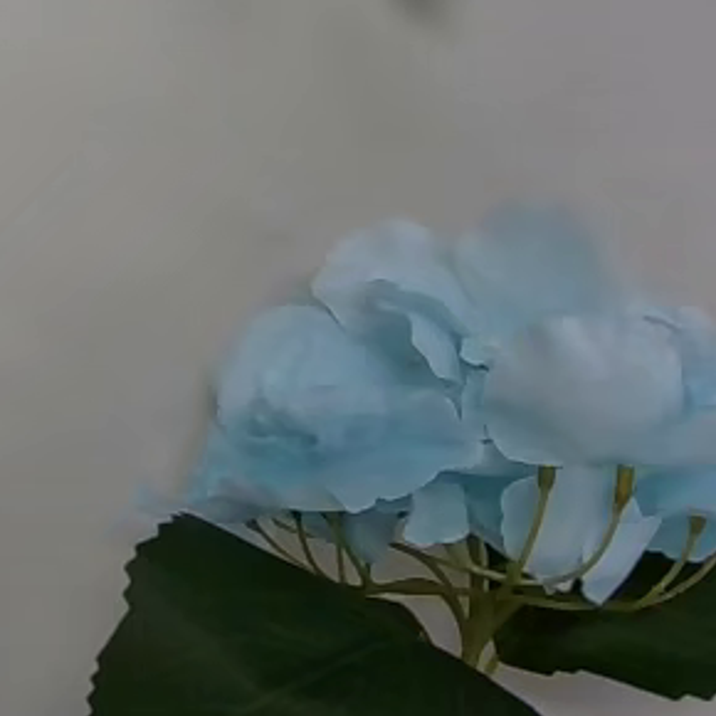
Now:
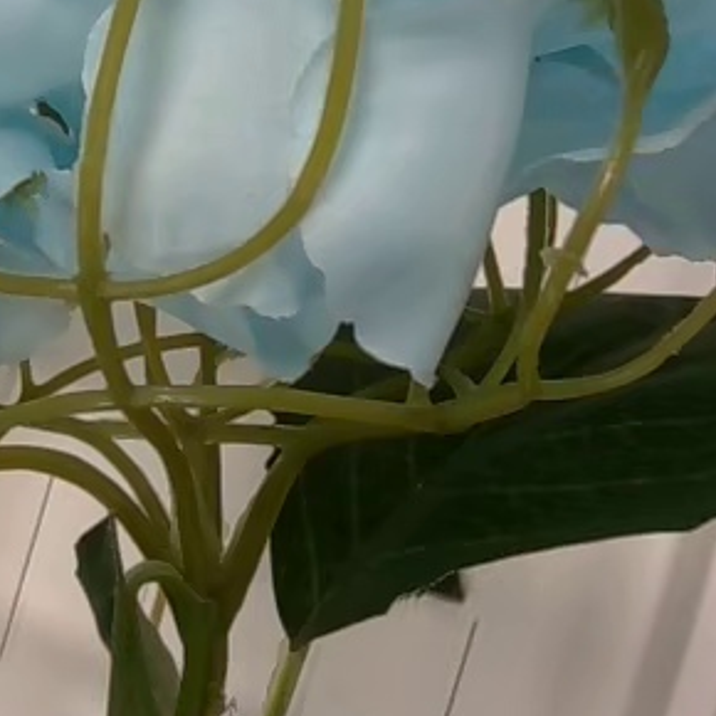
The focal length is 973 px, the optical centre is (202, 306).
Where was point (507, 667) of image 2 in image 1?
out of view
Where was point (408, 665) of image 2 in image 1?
out of view
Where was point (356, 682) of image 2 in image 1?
out of view
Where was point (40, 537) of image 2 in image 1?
out of view
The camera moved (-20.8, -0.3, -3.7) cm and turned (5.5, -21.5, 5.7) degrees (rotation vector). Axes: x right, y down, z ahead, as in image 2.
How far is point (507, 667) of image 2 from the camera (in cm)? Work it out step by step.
In image 1: out of view, so can't triangulate
Estimated depth: about 32.0 cm
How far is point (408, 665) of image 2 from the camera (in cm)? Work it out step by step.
In image 1: out of view, so can't triangulate
Estimated depth: about 32.7 cm
